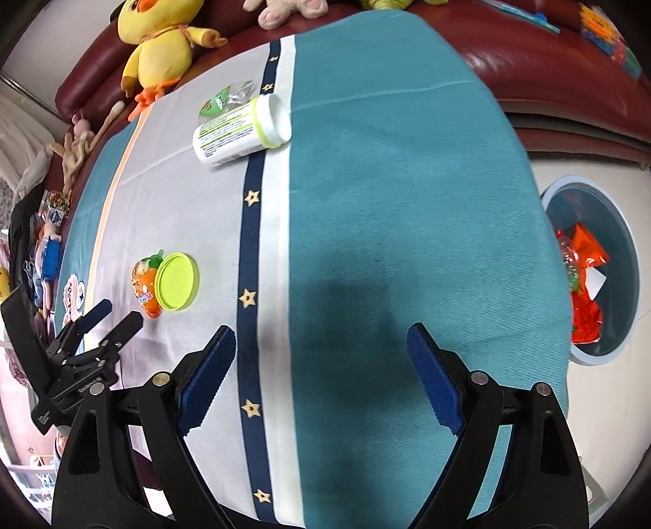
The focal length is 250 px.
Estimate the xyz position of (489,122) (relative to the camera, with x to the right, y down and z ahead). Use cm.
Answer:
(14.9, -12.4, 15.9)

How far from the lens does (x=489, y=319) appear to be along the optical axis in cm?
13.4

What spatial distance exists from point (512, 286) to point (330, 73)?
0.29m

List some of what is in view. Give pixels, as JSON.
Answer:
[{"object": "blue bin", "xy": [627, 244]}]

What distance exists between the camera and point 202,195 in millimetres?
238

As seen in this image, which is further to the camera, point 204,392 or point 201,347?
point 201,347

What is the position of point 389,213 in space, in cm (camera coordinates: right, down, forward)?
(4.9, -3.5, 17.4)

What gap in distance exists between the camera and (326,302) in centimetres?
17.2

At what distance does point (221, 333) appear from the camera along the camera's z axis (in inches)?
4.11

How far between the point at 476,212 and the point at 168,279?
278 millimetres

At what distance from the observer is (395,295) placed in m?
0.16

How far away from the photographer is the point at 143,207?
27.5 cm

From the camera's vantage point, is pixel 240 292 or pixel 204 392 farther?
pixel 240 292

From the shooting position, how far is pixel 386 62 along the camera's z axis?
8.60 inches

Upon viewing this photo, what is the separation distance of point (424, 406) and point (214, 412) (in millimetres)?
169

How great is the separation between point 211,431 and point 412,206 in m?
0.25

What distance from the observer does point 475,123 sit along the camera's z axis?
164 millimetres

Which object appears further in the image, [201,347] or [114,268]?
[114,268]
